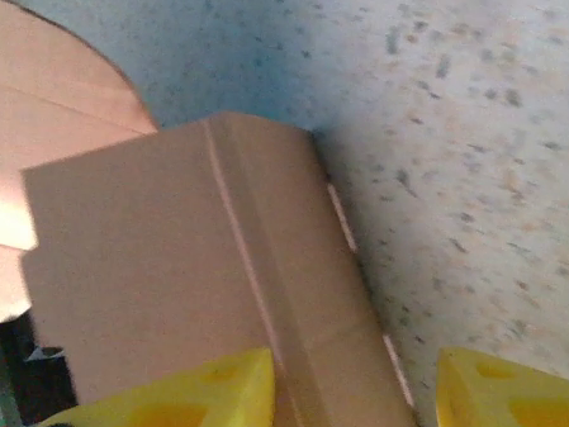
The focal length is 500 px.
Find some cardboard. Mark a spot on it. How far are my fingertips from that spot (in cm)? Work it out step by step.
Where the fingertips would meet: at (353, 371), depth ≈ 9.3 cm
Cardboard: at (194, 246), depth ≈ 10.6 cm
Forward = object depth − fingertip depth = 10.6 − 9.3 = 1.3 cm
Right of the fingertips ≈ -3.4 cm
Down from the fingertips ≈ -2.2 cm
Total distance = √(forward² + right² + down²) = √(1.3² + (-3.4)² + (-2.2)²) = 4.3 cm
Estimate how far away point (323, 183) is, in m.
0.140
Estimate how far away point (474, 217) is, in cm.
10.6
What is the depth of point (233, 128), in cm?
10.6
